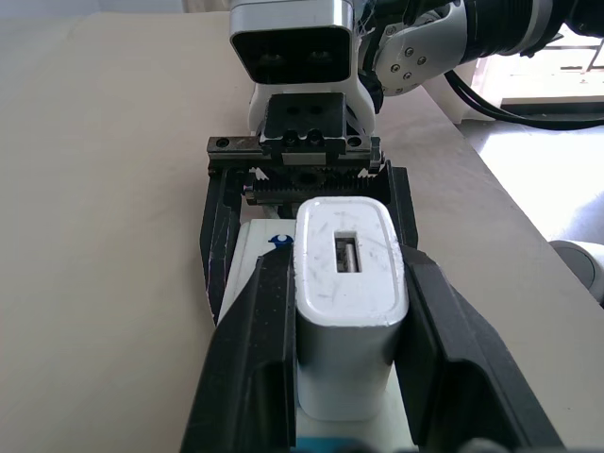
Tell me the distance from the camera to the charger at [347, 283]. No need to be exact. The charger at [347, 283] sits about 7cm away.
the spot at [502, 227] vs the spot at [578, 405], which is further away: Farther: the spot at [502, 227]
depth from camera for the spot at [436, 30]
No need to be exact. The camera is 23cm from the spot at [436, 30].
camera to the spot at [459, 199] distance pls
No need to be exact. 23cm or so.
